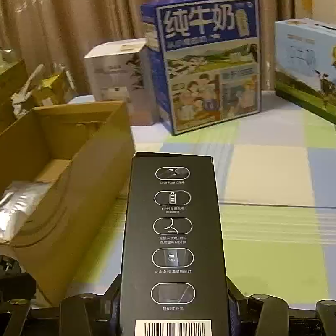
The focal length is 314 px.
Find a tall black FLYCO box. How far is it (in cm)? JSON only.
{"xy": [171, 253], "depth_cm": 11.7}
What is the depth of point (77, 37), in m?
1.583
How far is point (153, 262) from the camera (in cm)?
11.5
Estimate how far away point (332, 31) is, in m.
0.540
